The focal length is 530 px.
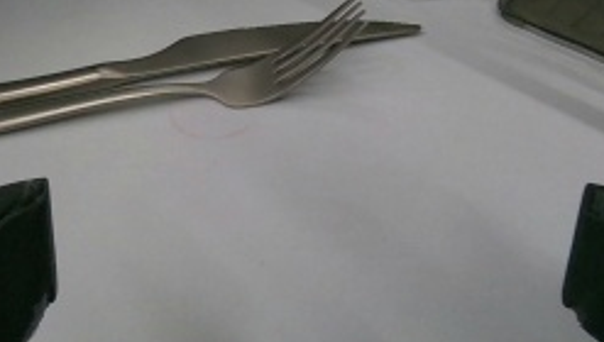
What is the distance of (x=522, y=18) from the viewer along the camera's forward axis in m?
0.209

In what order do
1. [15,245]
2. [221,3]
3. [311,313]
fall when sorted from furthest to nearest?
[221,3], [311,313], [15,245]

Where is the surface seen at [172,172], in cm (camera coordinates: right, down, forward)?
(-4.4, 0.0, 17.8)

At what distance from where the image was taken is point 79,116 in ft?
0.645

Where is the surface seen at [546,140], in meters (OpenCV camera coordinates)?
(0.076, -0.010, 0.175)

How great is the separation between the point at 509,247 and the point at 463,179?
0.083ft

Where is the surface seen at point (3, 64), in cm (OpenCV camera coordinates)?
(-13.2, -4.7, 22.2)

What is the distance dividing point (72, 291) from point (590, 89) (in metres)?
0.180

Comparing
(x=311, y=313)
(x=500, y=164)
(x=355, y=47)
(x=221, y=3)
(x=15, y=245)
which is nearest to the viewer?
(x=15, y=245)

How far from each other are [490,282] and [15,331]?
0.381 feet

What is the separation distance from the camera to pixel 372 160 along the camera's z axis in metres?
0.175

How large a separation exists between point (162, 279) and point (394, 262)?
0.218ft

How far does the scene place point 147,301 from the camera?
14.9cm

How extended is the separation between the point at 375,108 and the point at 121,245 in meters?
0.097

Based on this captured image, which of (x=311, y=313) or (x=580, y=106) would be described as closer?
(x=311, y=313)

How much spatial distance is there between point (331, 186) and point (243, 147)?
34 mm

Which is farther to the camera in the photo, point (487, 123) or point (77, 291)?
point (487, 123)

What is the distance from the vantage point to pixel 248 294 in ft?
0.487

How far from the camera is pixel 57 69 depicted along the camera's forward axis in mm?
217

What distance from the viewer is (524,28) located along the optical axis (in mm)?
209

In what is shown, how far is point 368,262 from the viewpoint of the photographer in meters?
0.152

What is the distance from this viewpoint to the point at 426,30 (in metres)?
0.212
